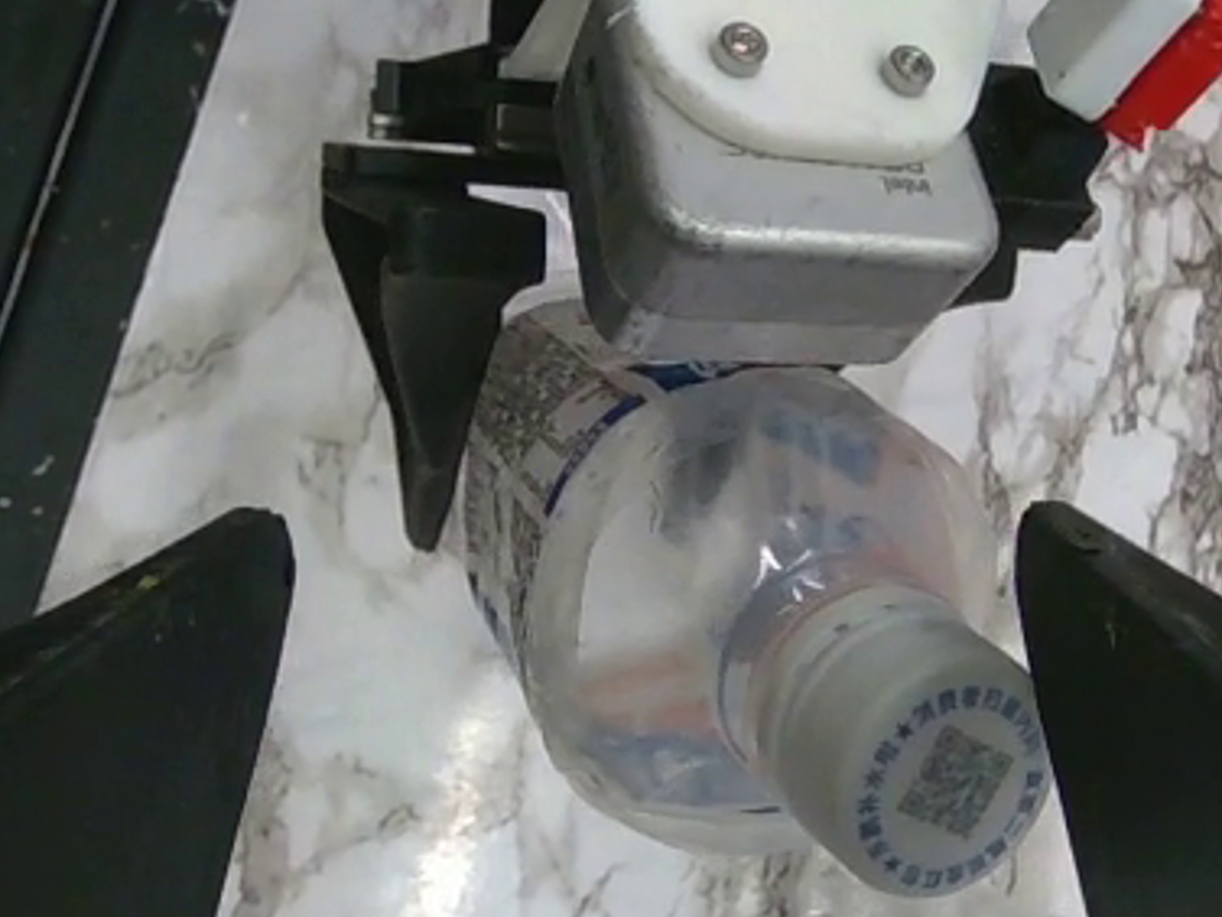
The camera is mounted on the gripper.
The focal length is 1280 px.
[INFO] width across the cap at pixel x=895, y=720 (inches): 1.3
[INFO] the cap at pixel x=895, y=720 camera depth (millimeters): 135
